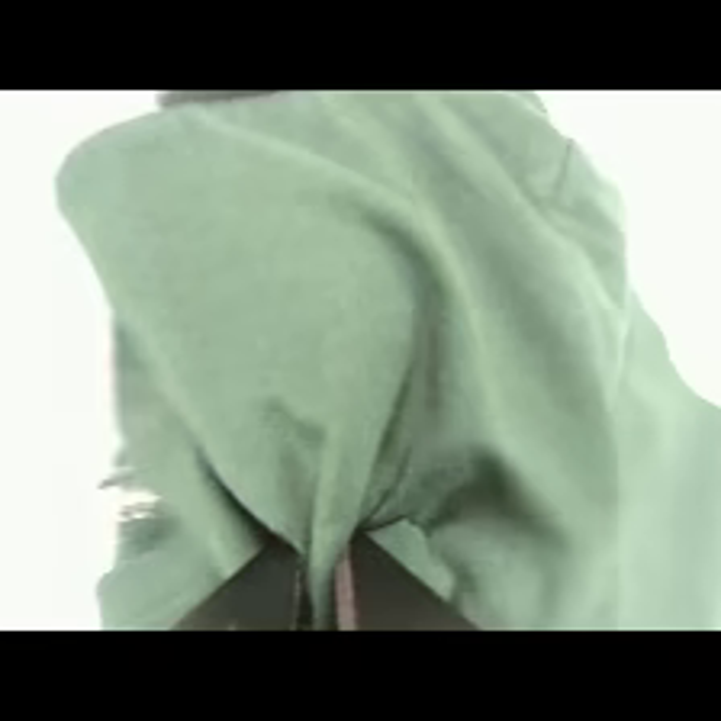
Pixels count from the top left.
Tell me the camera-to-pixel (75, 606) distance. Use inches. That's 13.9 inches.
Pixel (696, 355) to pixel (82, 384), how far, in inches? Around 10.2 inches.
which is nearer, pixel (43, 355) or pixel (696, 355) That's pixel (696, 355).
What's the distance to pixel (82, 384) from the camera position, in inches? 13.2 inches or so.
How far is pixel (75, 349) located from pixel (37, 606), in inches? About 5.1 inches.
